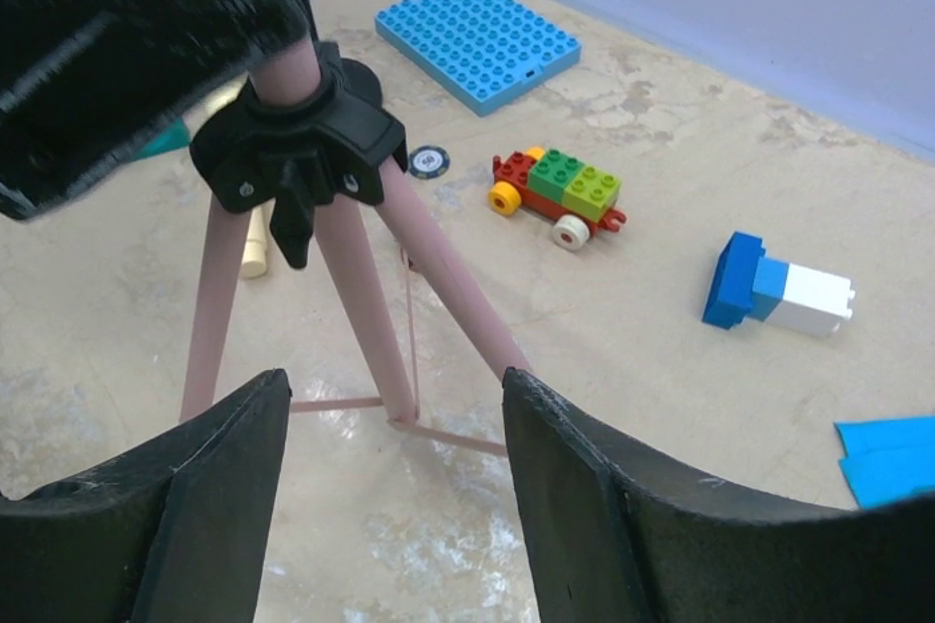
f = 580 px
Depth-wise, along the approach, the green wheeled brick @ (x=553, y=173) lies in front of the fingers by thirty centimetres.
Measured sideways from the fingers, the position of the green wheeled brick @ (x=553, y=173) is twelve centimetres to the right.
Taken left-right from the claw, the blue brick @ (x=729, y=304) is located twenty-three centimetres to the right.
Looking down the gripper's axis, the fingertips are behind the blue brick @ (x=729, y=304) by nineteen centimetres.
